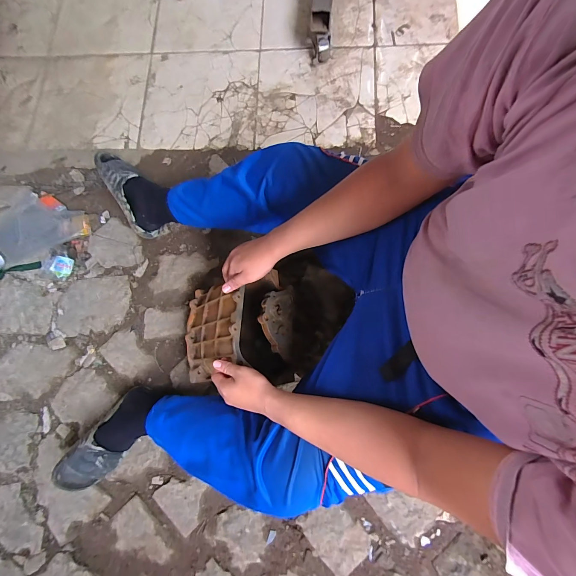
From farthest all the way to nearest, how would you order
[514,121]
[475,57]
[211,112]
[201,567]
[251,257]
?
[211,112] > [201,567] > [251,257] > [475,57] > [514,121]

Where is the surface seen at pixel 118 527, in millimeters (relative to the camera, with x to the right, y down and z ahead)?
(-466, 659, 771)

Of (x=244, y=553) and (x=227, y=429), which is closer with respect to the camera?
(x=227, y=429)

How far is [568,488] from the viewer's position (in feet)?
0.744

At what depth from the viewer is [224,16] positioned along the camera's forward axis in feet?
3.697

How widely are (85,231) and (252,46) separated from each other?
879mm

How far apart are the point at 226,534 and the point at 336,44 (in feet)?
5.254

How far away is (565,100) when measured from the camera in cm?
20.8

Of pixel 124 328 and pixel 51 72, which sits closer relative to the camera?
pixel 124 328

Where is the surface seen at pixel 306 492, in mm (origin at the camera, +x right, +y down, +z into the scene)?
(29, 329, 461)

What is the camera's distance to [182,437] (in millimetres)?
626

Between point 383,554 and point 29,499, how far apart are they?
0.959 meters

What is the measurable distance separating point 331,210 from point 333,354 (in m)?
0.249

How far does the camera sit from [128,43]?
109.4cm

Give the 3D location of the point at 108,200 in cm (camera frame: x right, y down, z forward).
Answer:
(-60.9, -29.5, 99.6)

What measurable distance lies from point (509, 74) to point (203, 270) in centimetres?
80.4

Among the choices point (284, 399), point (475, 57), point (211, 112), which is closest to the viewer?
point (475, 57)

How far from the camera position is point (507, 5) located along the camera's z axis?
0.796 ft

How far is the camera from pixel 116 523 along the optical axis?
2.537 feet

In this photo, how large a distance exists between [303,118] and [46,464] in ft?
4.337

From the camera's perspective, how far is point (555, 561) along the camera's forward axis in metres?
0.214

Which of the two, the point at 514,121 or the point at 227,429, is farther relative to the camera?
the point at 227,429

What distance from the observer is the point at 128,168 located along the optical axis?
2.890ft
